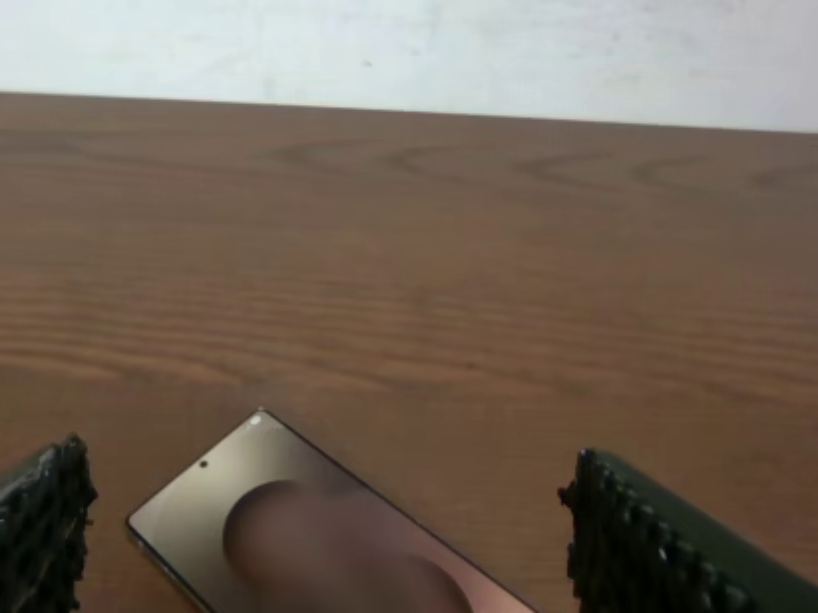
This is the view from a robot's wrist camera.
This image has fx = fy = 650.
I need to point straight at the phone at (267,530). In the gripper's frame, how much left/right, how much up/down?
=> 2.9 cm left, 13.2 cm down
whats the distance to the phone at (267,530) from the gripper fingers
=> 17.2 cm
